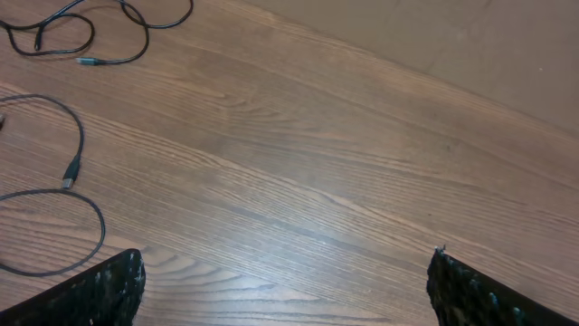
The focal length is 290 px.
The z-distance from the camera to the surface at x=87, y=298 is 0.069 m.
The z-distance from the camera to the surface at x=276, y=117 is 0.538 m.
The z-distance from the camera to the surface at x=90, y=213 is 0.400 m.
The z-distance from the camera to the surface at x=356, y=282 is 0.447 m.
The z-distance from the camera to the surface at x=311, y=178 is 0.503 m.
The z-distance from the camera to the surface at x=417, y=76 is 0.681 m.
